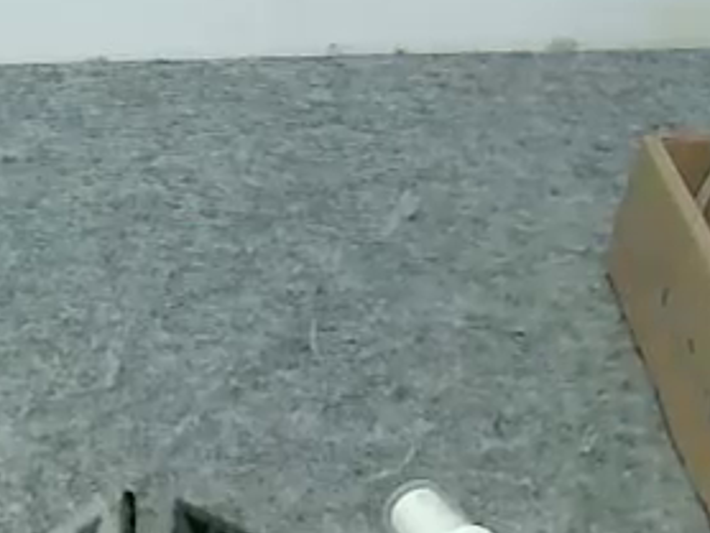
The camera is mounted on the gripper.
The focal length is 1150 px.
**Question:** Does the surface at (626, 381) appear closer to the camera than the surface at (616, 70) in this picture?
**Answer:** yep

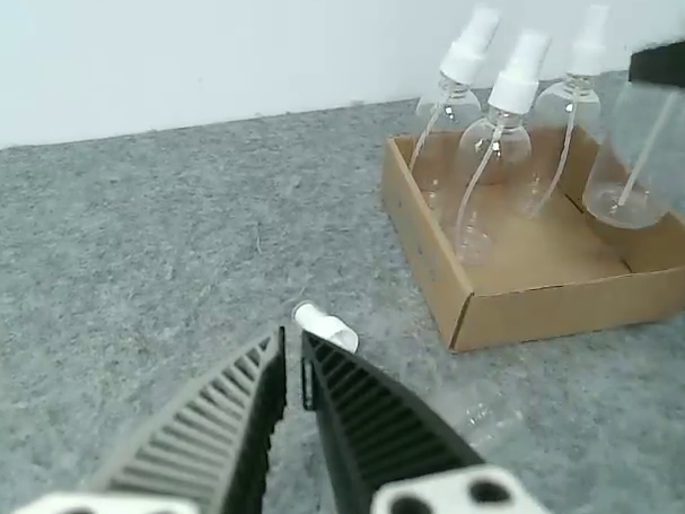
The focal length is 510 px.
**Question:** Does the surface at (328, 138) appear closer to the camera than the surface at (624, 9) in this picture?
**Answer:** yep

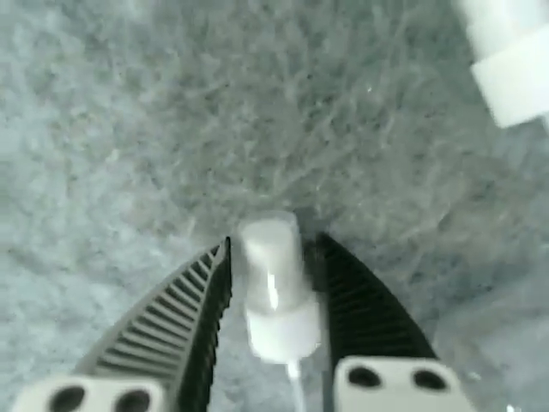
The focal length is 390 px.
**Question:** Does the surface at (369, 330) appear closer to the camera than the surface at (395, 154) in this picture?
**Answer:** yep

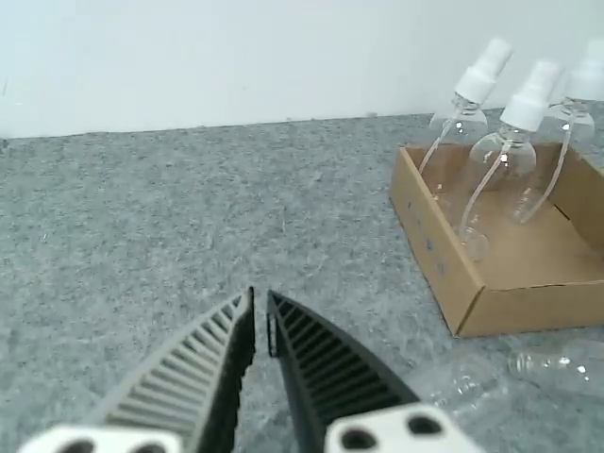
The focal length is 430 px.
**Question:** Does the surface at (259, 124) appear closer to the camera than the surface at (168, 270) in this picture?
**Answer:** nope

